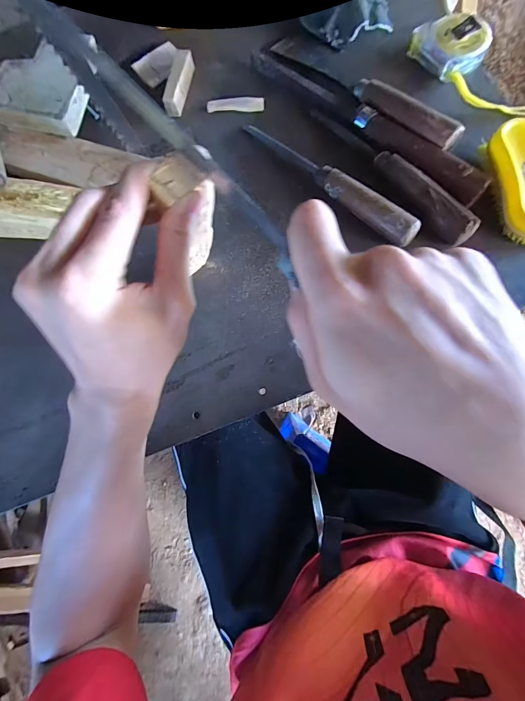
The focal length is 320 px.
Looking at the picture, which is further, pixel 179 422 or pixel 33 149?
pixel 33 149

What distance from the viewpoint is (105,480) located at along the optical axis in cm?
21.3

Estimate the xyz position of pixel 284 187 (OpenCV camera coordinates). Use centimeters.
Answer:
(2.5, -18.4, 36.0)

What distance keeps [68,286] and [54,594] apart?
23.8 cm

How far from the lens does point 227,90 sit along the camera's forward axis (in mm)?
392

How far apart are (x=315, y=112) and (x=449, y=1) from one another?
4.650 feet

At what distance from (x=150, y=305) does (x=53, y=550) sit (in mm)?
203

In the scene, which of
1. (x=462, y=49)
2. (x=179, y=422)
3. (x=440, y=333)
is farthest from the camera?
(x=462, y=49)

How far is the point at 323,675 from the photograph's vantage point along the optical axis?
234 mm

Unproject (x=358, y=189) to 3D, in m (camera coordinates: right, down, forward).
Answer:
(0.097, -0.162, 0.323)

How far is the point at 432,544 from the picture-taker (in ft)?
1.239

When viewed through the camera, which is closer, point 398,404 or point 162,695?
point 398,404

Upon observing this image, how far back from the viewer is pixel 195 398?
324mm

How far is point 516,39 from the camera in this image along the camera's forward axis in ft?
4.047

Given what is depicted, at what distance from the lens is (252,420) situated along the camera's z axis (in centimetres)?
47.5

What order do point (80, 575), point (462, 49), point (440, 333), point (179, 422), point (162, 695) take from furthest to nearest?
point (162, 695), point (462, 49), point (179, 422), point (80, 575), point (440, 333)

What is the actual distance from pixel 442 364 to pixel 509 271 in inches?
11.52

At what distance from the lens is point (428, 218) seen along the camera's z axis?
31.7 cm

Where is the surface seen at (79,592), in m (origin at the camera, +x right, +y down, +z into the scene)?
(-0.136, 0.179, 0.236)

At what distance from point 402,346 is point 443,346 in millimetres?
14

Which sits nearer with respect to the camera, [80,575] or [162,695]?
[80,575]

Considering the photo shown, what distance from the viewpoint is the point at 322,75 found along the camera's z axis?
1.222 feet

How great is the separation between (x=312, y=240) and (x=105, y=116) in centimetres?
31.5
